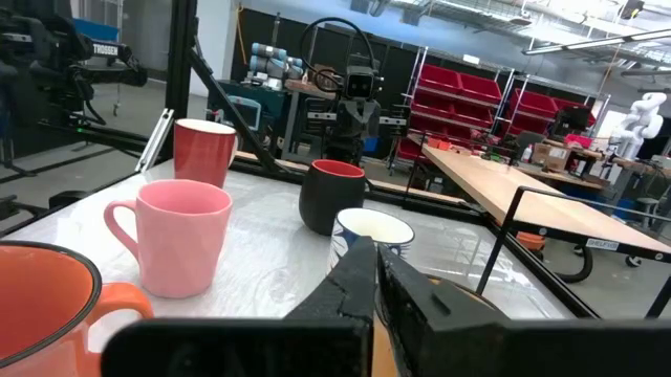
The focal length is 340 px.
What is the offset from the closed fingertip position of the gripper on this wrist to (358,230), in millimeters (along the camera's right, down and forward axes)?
(11, 23, 245)

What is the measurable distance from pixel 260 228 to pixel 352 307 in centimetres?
47.9

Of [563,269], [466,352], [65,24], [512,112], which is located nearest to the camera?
[466,352]

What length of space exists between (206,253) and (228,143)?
261 millimetres

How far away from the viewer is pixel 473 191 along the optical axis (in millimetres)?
438

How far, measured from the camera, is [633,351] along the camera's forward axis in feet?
0.117

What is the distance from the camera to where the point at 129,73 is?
888 mm

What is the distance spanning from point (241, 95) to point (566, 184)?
307.8 centimetres

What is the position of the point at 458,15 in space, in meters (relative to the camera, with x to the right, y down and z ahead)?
(1.694, -2.445, 4.695)

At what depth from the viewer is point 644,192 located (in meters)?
3.134

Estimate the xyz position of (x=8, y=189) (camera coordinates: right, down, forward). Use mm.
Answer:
(-2097, -11, 2152)

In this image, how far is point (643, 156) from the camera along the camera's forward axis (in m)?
3.112

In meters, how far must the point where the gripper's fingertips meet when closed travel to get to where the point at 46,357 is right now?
0.168

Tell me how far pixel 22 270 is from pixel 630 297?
138.29 inches

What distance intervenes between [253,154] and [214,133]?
0.968 ft

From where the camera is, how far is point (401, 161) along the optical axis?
15.201ft

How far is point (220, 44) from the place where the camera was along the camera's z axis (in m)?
4.826

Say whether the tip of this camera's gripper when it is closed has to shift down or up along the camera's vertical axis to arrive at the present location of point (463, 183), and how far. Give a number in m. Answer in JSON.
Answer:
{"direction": "up", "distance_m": 0.028}

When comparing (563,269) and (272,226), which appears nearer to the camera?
(272,226)

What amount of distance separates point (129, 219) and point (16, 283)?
0.260 metres

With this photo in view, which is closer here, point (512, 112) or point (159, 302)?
point (159, 302)

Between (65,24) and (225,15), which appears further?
(225,15)

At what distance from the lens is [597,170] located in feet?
11.037

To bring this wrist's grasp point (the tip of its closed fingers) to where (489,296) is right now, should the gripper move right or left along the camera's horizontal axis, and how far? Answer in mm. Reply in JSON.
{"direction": "right", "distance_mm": 206}

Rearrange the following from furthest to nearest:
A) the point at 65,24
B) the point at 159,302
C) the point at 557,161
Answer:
the point at 557,161 > the point at 65,24 > the point at 159,302

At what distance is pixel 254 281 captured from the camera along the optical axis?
15.59 inches

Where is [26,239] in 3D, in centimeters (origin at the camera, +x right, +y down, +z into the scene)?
(-33.8, 5.3, 36.6)
